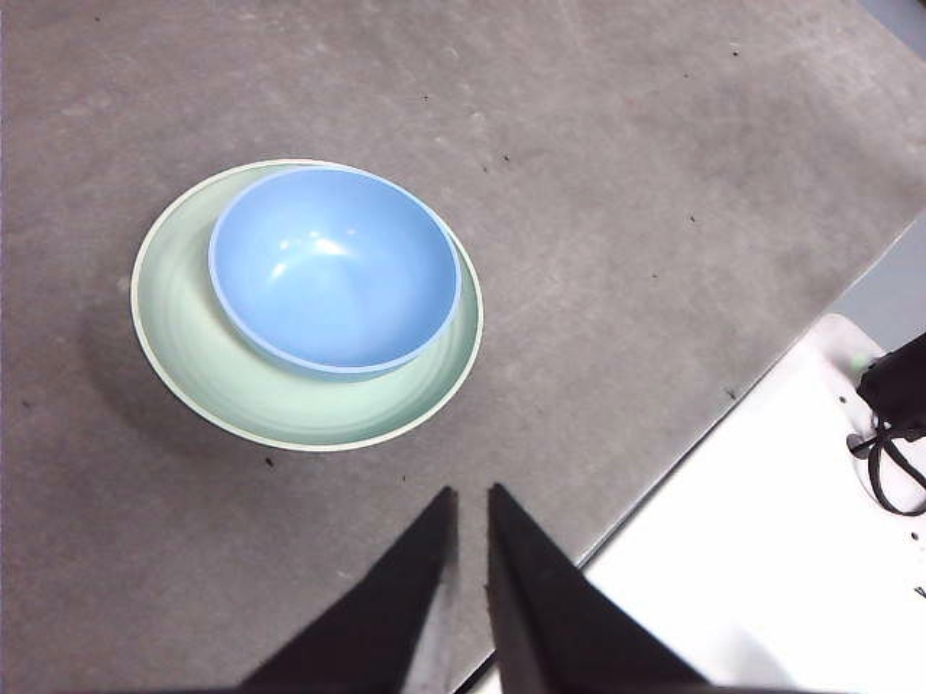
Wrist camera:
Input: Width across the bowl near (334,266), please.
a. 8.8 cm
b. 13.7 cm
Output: b.
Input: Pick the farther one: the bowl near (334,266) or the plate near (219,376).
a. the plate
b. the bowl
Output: b.
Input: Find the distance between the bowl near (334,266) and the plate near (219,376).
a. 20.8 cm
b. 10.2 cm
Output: b.
